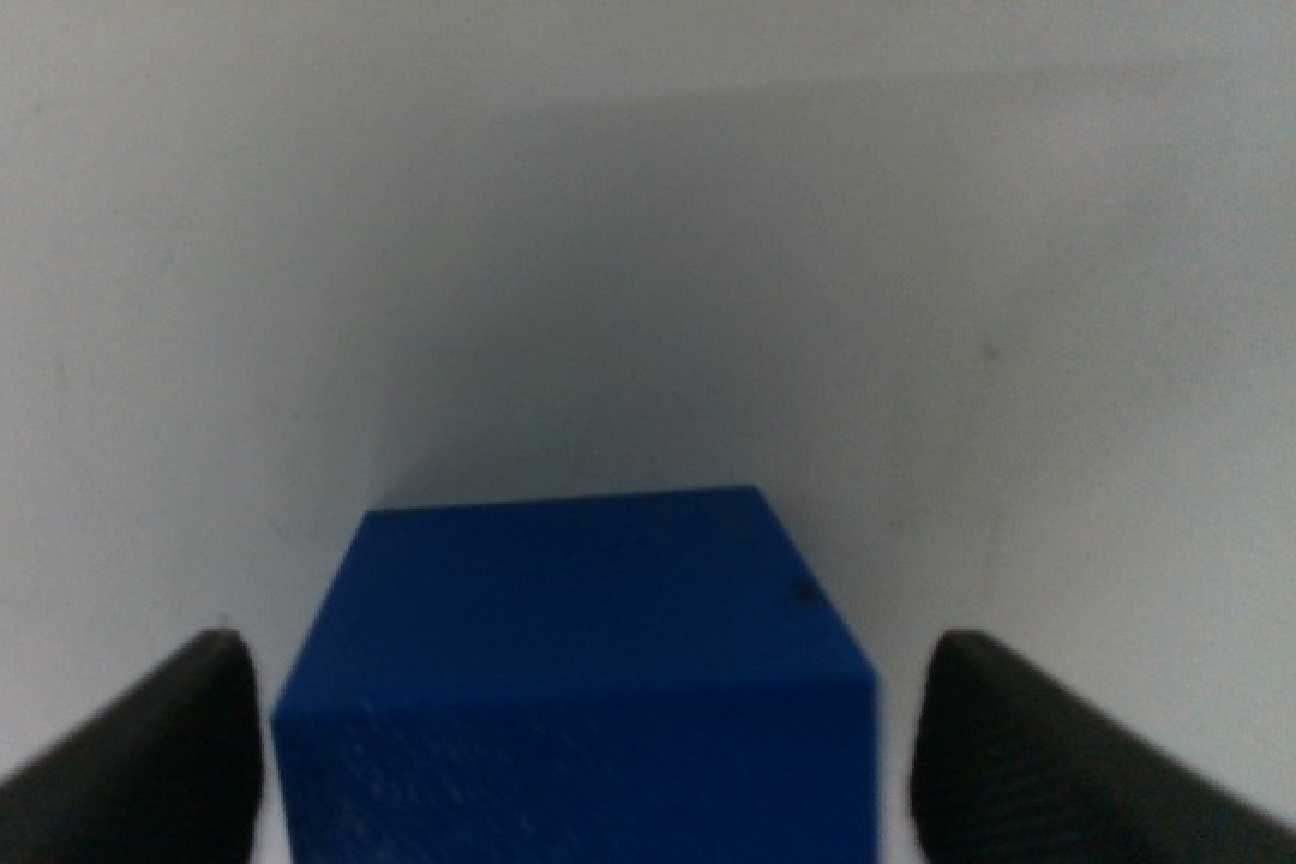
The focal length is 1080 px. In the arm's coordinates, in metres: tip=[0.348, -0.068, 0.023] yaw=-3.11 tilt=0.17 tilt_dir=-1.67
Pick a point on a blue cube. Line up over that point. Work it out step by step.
Blue cube: at (577, 673)
Where the gripper would land: (579, 729)
Error right in the picture: about -0.002 m
Error up in the picture: about 0.012 m
Picture right, in the arm's axes = (cos(yaw), sin(yaw)) = (cos(-3.11), sin(-3.11)) = (-1.000, -0.032)
Picture up, in the arm's axes = (-sin(yaw), cos(yaw)) = (0.032, -1.000)
Move = error right * picture right + error up * picture up = -0.002 * (-1.000, -0.032) + 0.012 * (0.032, -1.000) = (0.002, -0.012) m
Target = tip + move = (0.348, -0.068) + (0.002, -0.012) = (0.350, -0.080) m
Length of the move = sqrt(0.002^2 + (-0.012)^2) = 0.012 m
Already lined up (within 0.02 m)? 0.012 < 0.02, so yes
